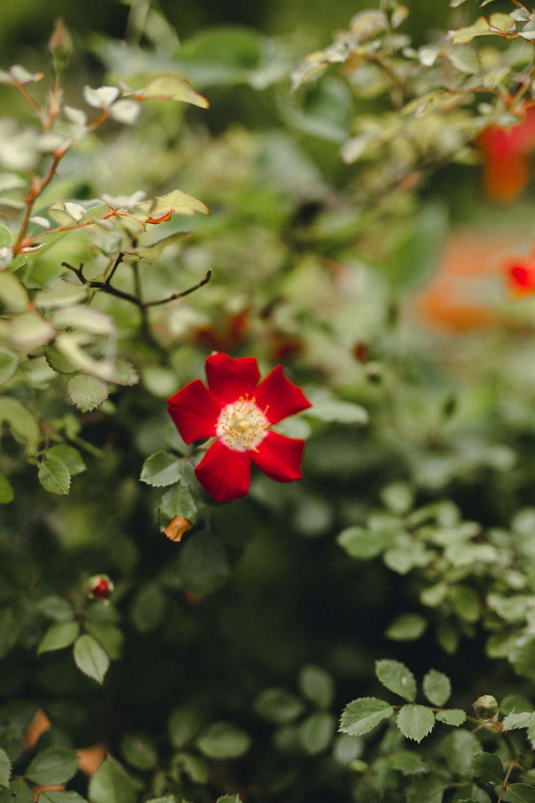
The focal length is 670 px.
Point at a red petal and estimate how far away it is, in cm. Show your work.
Location: (195, 411)
Endpoints: (192, 382), (197, 440)
Span in pixels = √((197 − 192)² + (440 − 382)²) = 58 px
True span ≈ 1.7 cm
Distance from the camera = focal length × true span ÷ span in pixels = 670 × 1.7 ÷ 58 = 19.6 cm
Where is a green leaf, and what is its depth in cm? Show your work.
Location: (204, 563)
Endpoints: (203, 532), (204, 595)
Span in pixels = √((204 − 203)² + (595 − 532)²) = 63 px
True span ≈ 2.0 cm
Distance from the camera = focal length × true span ÷ span in pixels = 670 × 2.0 ÷ 63 = 21.3 cm
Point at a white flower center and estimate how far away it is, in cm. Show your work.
Location: (242, 425)
Endpoints: (235, 451), (249, 398)
Span in pixels = √((249 − 235)² + (451 − 398)²) = 55 px
True span ≈ 1.7 cm
Distance from the camera = focal length × true span ÷ span in pixels = 670 × 1.7 ÷ 55 = 20.7 cm
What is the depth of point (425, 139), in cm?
29.7
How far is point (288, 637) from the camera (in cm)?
29.8
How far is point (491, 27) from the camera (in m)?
0.20
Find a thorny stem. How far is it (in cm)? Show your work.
Location: (129, 295)
Endpoints: (63, 266), (206, 282)
Span in pixels = √((206 − 63)² + (282 − 266)²) = 144 px
True span ≈ 4.4 cm
Distance from the camera = focal length × true span ÷ span in pixels = 670 × 4.4 ÷ 144 = 20.5 cm
